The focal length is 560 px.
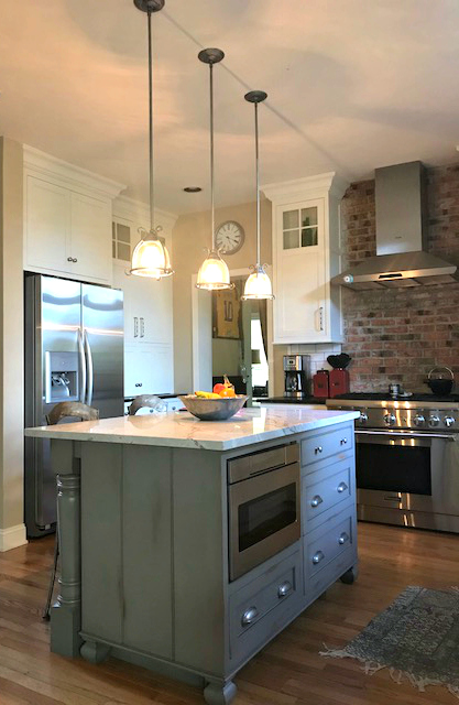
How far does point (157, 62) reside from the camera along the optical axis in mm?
2936

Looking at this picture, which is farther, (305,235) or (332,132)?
(305,235)

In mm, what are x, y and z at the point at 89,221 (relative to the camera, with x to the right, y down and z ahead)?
(-1133, -1057, 4543)

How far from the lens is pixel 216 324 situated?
24.6 feet

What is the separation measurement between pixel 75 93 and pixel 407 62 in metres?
1.84

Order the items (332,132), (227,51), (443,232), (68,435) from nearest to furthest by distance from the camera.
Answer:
(68,435), (227,51), (332,132), (443,232)

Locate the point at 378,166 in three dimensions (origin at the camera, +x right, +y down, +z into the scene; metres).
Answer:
(1.21, -1.51, 4.55)

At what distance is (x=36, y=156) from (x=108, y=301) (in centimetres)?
118

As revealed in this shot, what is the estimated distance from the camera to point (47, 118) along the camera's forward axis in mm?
3527

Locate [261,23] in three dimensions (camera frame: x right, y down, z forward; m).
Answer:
(0.15, -1.53, 2.61)

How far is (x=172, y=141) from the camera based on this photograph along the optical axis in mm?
3918

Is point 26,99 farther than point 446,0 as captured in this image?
Yes

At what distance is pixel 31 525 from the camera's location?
3891 millimetres

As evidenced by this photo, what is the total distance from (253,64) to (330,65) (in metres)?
0.41

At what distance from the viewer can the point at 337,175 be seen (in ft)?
15.4

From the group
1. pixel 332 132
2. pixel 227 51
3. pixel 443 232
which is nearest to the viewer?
pixel 227 51

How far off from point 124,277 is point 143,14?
291cm

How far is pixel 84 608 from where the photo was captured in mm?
2273

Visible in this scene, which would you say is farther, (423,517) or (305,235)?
(305,235)

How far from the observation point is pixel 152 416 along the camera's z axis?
2.88 metres

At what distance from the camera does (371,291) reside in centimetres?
488

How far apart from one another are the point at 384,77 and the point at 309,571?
2616 millimetres

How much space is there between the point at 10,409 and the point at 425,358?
3.21 m
